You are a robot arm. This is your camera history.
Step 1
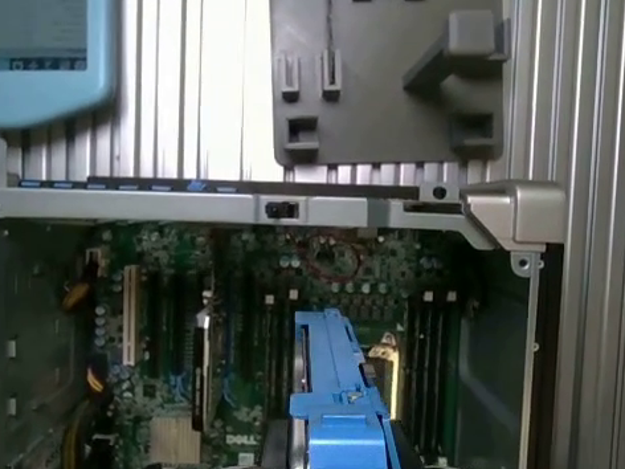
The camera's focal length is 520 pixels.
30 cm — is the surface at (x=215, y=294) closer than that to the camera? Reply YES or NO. NO
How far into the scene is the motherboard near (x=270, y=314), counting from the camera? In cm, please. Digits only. 45.3
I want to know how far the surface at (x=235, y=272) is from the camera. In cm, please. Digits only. 45.5
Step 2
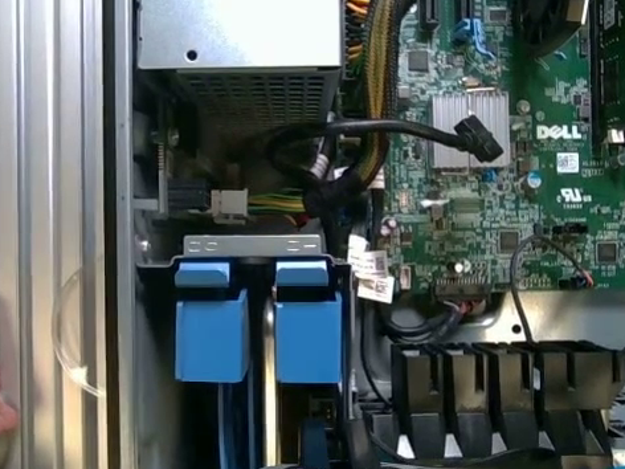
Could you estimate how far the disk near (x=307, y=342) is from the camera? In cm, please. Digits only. 17.0
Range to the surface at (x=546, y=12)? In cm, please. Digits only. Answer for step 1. 47.7
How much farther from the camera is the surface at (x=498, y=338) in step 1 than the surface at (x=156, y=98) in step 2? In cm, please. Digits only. 21.4
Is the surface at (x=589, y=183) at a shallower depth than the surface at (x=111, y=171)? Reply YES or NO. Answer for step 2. NO
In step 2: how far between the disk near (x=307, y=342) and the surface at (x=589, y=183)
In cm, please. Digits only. 23.1
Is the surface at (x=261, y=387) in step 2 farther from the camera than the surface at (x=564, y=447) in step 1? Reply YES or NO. NO
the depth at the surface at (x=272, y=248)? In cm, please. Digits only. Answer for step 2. 17.0
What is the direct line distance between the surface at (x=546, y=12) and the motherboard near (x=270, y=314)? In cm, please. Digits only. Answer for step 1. 36.8
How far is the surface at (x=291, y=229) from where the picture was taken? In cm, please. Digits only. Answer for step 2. 25.7
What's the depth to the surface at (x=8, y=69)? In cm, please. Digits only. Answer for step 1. 42.1
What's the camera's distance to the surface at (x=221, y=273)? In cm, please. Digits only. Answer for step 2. 16.4
